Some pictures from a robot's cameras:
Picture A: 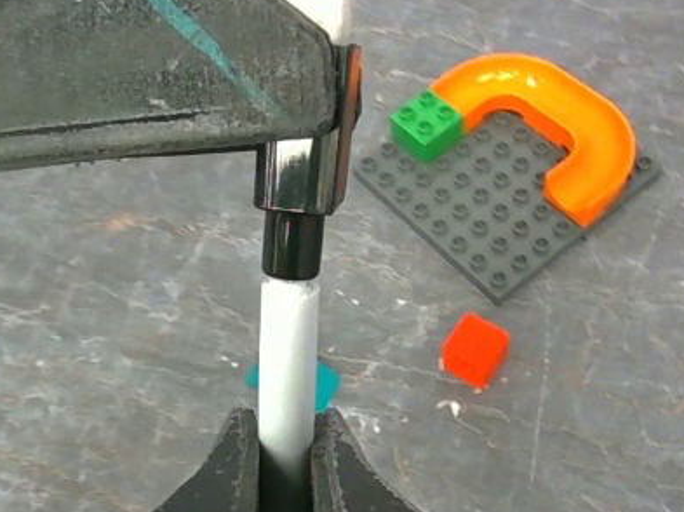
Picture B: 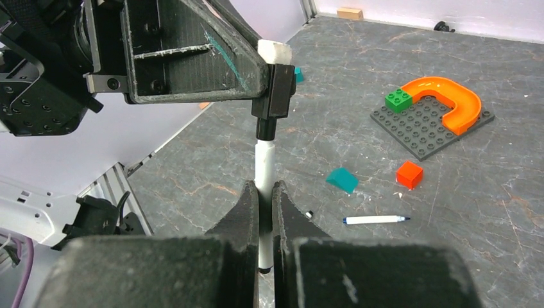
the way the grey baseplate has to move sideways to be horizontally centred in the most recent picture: left.
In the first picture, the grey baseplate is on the right.
